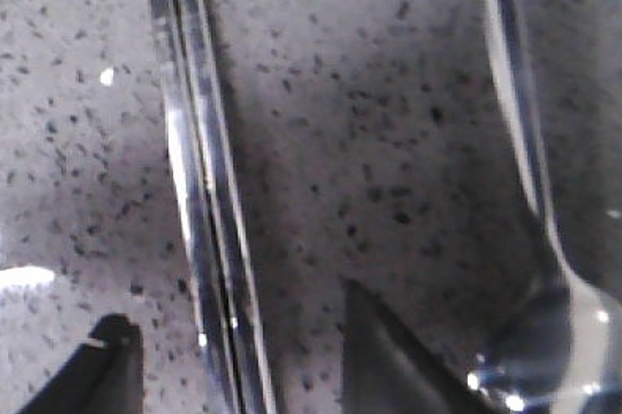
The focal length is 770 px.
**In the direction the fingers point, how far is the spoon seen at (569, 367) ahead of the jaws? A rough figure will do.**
3cm.

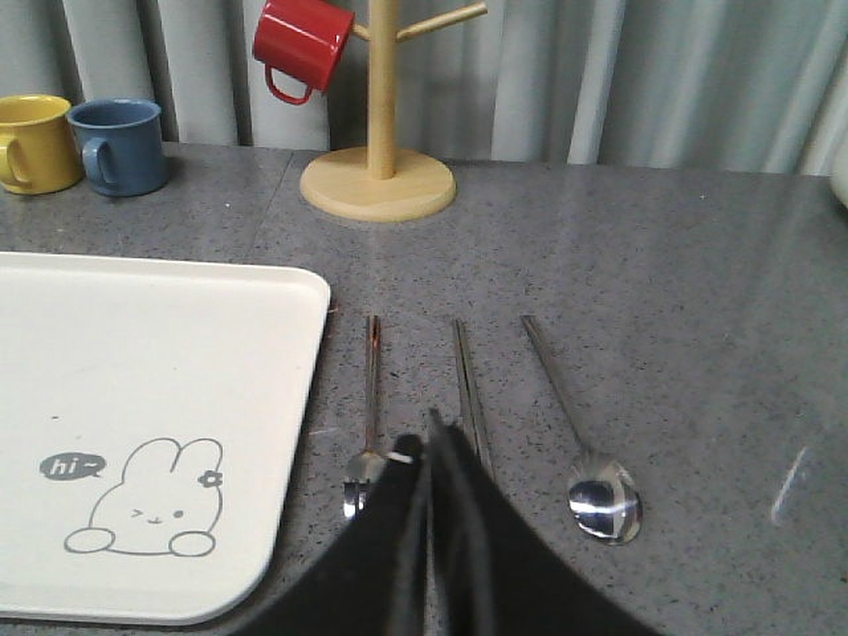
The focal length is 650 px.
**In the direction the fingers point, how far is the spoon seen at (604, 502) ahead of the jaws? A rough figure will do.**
18cm.

